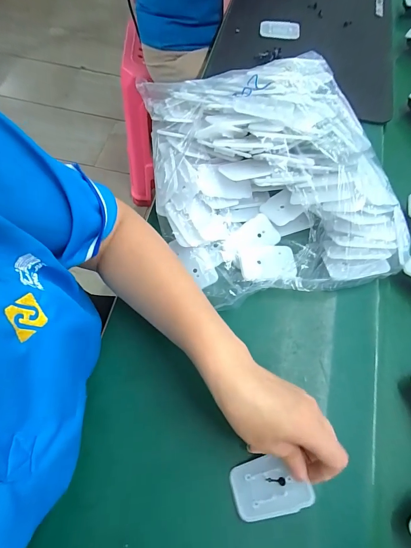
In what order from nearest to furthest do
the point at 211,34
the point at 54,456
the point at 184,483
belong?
the point at 54,456 → the point at 184,483 → the point at 211,34

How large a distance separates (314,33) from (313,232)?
17.74 inches

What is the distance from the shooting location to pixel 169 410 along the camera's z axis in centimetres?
31.3

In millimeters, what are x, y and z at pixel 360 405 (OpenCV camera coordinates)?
(159, 134, 309)

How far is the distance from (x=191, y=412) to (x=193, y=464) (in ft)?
0.15

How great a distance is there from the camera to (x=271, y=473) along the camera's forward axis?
0.27 meters

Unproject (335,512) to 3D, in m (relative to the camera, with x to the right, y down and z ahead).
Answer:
(0.119, 0.218, 0.274)

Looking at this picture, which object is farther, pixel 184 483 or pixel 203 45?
pixel 203 45

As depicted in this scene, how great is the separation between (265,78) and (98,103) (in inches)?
54.83

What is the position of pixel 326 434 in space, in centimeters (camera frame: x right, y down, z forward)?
(9.5, 12.5, 23.5)

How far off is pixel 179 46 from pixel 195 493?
84.1 cm

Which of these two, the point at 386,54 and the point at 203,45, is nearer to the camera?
the point at 386,54

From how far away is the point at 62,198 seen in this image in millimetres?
240

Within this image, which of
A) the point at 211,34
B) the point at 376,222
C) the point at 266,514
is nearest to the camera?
the point at 266,514

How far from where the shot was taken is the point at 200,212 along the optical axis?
0.37 metres

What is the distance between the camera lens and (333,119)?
373mm

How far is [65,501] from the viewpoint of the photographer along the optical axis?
27.0cm

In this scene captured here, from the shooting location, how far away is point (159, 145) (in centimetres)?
41.1

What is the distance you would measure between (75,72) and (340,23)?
149.2 centimetres

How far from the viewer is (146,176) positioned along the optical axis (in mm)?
1149

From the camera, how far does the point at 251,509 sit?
26.5cm

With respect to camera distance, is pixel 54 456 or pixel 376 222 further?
pixel 376 222

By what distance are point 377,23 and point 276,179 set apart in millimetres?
478
